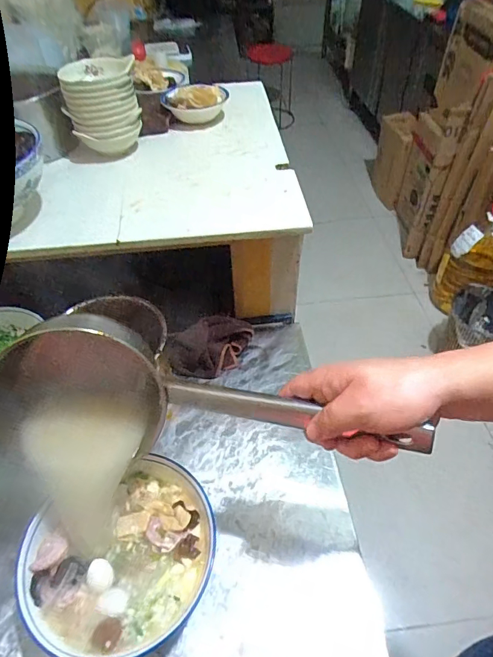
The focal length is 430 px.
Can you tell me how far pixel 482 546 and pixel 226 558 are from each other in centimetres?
103.6

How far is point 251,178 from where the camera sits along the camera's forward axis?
2.164 ft

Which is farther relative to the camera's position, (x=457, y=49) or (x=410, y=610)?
(x=457, y=49)

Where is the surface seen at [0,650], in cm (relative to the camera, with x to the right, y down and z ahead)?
(-26.9, 35.2, 46.7)

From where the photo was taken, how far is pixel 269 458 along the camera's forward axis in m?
0.60

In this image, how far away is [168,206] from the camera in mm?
622

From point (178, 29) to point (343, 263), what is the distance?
1.36 meters

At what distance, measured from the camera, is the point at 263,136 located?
0.77 metres

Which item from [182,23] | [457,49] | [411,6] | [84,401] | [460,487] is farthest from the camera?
[411,6]

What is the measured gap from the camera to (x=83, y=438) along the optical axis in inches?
17.49

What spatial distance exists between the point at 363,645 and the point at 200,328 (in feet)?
1.53

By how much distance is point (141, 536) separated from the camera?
1.520 feet

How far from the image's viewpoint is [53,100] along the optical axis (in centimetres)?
68.4

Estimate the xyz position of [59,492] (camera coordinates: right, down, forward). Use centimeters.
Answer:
(-19.6, 17.2, 44.8)

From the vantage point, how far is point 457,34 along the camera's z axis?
150.0 centimetres

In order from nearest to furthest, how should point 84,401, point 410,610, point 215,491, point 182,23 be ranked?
point 84,401 → point 215,491 → point 410,610 → point 182,23

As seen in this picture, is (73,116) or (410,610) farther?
(410,610)

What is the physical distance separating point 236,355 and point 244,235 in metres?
0.21

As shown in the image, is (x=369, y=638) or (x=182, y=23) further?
(x=182, y=23)

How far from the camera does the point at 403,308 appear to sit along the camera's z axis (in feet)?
5.96

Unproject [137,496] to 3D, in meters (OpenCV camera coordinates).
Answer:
(-0.125, 0.192, 0.490)

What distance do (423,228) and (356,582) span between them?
1738 mm

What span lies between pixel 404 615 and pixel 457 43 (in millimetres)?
1851
